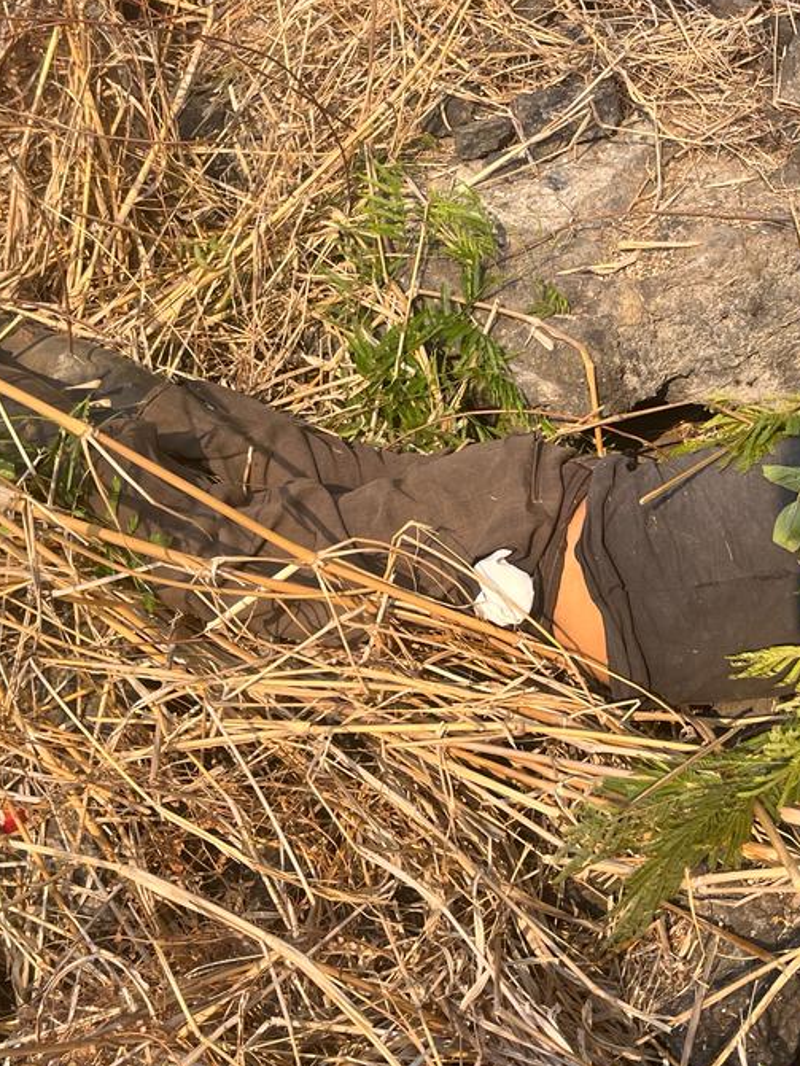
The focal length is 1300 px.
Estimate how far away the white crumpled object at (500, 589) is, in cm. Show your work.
Endpoints: (502, 549), (502, 627)
Physical size: about 14.1 cm
Size in pixels = 627 - 549 = 78 px
Depth = focal length * physical size / size in pixels = 1300 * 14.1 / 78 = 235.0 cm
